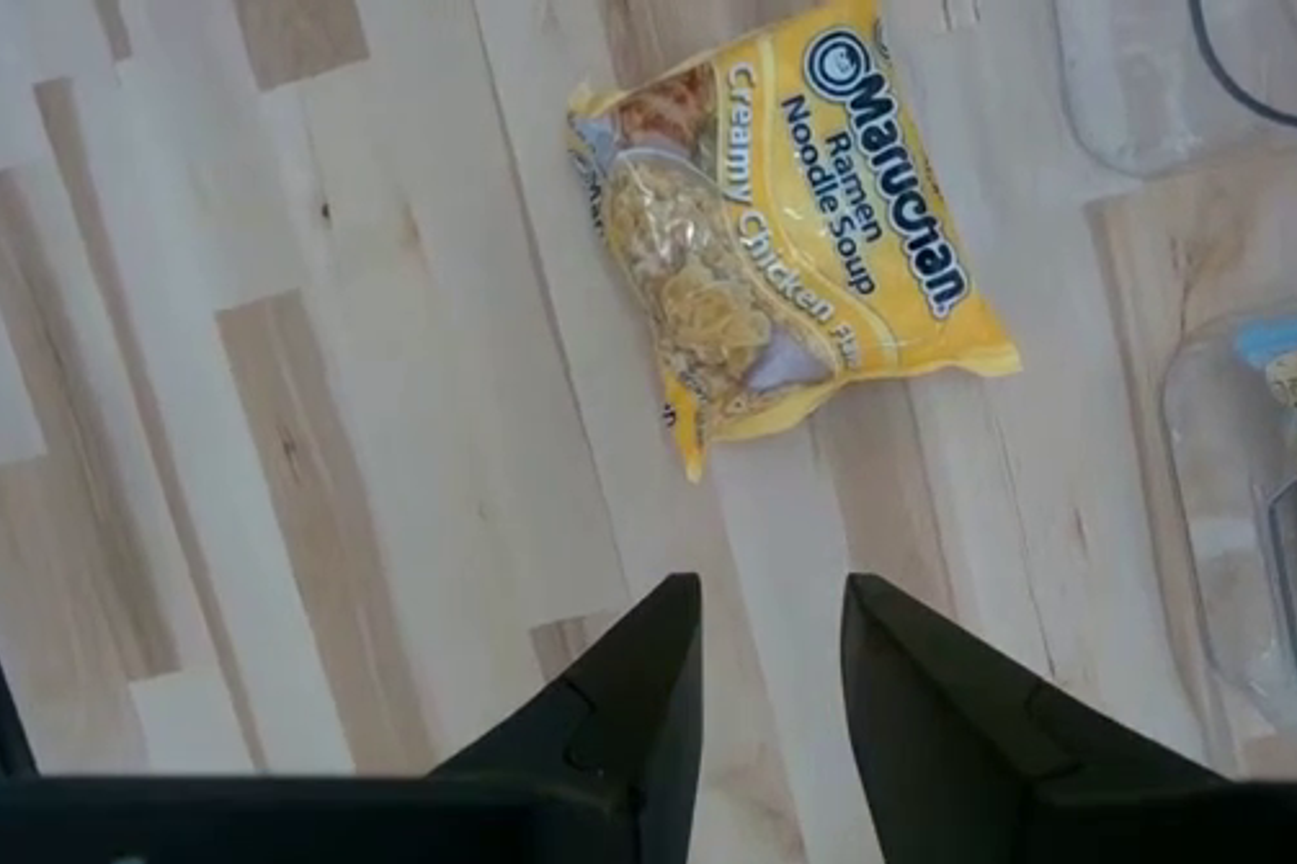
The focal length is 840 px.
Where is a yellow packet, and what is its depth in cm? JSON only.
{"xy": [769, 210], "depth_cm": 27.7}
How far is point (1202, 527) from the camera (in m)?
0.314
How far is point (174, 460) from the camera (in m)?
0.337
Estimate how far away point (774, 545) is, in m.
0.326
